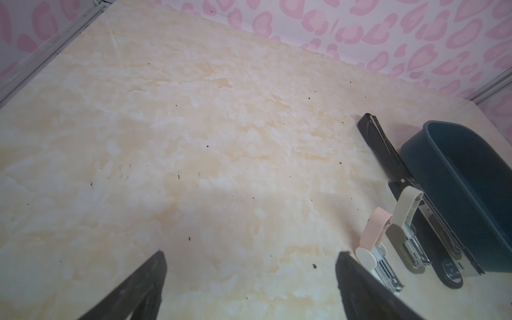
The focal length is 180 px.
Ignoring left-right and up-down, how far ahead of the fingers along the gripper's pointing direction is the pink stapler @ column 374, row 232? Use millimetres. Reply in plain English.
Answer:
The approach depth from the fingertips to the pink stapler @ column 374, row 232 is about 92 millimetres.
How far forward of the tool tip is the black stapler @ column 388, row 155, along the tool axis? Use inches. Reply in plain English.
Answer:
Projected onto the approach axis, the distance from the fingertips to the black stapler @ column 388, row 155 comes to 9.1 inches.
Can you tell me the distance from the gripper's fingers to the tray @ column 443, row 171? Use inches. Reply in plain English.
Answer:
Measured from the fingertips, the tray @ column 443, row 171 is 14.6 inches away.
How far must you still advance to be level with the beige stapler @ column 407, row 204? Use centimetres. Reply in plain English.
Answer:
Moving straight along its axis, the tool tip reaches the level of the beige stapler @ column 407, row 204 after 12.7 centimetres.
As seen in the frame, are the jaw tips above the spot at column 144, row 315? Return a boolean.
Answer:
True.
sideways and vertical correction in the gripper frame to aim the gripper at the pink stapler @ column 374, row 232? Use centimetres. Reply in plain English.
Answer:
To center the pink stapler @ column 374, row 232 on the tool axis, the gripper moves 15.2 centimetres to the right and 8.2 centimetres down.
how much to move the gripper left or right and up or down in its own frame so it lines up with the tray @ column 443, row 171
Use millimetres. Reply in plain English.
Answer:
In the gripper's frame, pointing the fingers straight at the tray @ column 443, row 171 calls for a shift of 317 millimetres to the right and 58 millimetres down.
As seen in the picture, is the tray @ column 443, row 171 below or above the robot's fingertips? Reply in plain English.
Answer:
In the picture, the tray @ column 443, row 171 is above the robot's fingertips.
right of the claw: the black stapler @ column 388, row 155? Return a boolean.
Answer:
True
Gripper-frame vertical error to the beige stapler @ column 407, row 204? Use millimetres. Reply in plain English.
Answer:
The up/down offset of the beige stapler @ column 407, row 204 from the tool axis, in the gripper's own frame, is 72 millimetres down.
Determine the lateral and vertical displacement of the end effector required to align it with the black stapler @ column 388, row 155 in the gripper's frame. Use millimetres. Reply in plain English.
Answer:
The alignment correction needed for the black stapler @ column 388, row 155 in the tool frame is 259 millimetres to the right and 52 millimetres down.
